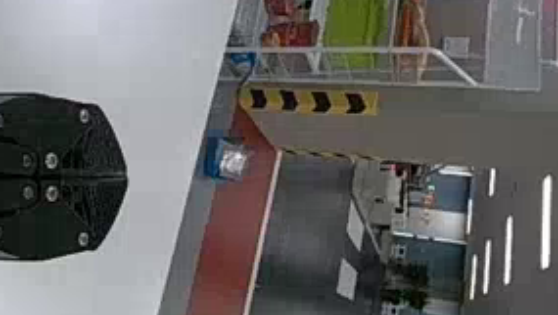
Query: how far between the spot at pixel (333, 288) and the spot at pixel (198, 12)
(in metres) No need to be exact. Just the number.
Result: 6.1
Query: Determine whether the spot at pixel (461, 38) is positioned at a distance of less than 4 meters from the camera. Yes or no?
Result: Yes.
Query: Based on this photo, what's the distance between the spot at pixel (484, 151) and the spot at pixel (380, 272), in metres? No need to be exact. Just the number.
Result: 9.5
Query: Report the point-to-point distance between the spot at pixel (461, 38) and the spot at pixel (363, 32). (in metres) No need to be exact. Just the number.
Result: 0.9
